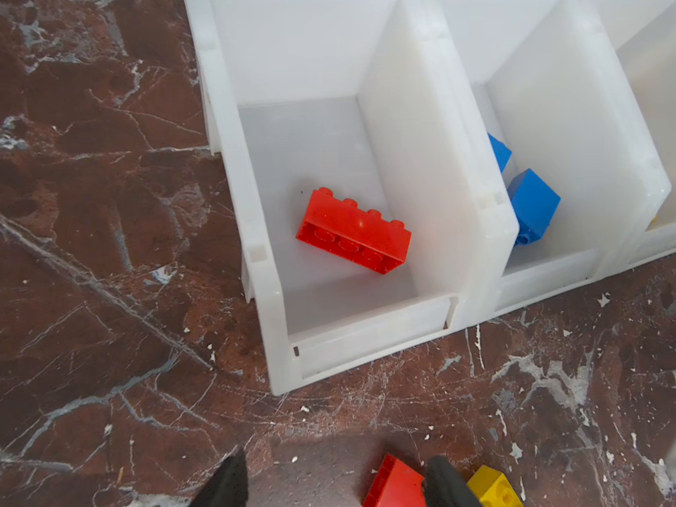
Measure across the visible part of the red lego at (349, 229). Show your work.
Physical size ≈ 6.3 cm
Opposite edges: (306, 211), (407, 253)
Size in the image = √((407 - 306)² + (253 - 211)²) = 109 px
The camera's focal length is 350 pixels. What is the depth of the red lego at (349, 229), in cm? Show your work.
Depth = focal length × physical size / size in the image = 350 × 6.3 / 109 = 20.2 cm
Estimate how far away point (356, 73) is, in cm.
23.4
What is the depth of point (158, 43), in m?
0.227
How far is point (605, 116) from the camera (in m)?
0.216
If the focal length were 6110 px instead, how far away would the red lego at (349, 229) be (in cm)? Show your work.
Depth = focal length × physical size / size in the image = 6110 × 6.3 / 109 = 353.1 cm
